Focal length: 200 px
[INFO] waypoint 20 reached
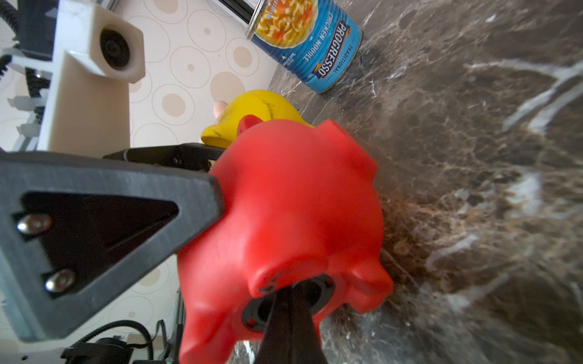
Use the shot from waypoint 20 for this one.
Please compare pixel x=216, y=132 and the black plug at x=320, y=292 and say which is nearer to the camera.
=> black plug at x=320, y=292
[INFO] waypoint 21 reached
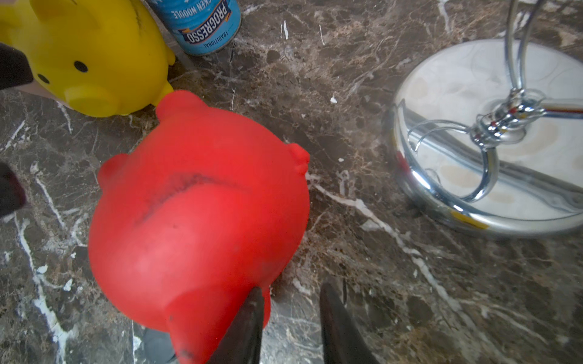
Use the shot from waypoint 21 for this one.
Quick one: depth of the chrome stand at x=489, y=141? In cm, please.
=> 13.9
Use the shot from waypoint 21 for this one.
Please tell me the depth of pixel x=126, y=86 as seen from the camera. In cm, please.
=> 18.1
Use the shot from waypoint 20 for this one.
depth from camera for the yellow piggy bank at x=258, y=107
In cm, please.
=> 19.8
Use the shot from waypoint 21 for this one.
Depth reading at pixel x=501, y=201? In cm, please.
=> 12.9
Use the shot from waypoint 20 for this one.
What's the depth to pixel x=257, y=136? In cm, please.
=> 8.8
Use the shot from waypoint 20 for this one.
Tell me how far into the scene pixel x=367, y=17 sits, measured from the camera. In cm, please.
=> 24.3
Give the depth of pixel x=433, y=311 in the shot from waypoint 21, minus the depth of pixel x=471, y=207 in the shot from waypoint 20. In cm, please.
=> 4.5
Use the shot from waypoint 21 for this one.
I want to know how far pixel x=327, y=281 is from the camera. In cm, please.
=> 15.3
